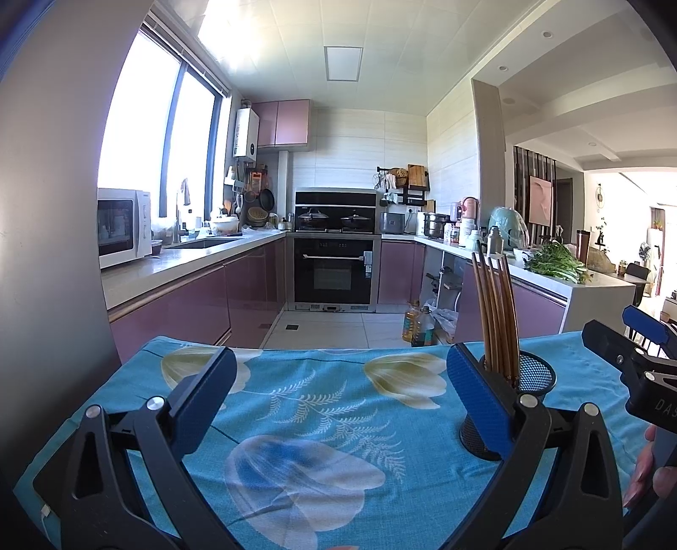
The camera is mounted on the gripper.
The point at column 314, row 142 lies at roughly 274 cm from the camera.
Ranking the point at column 472, row 391 and the point at column 551, row 338 by depth, the farther comes out as the point at column 551, row 338.
The distance from the camera to the point at column 269, row 312 minus the distance to the point at column 536, row 427 comes out to 190 cm.
The depth at the point at column 251, row 210 is 267 cm.
The point at column 314, row 142 and the point at column 269, row 312 are 199 cm apart.
The straight-line distance between the point at column 536, row 427 and the point at column 472, row 391 is 4 cm.
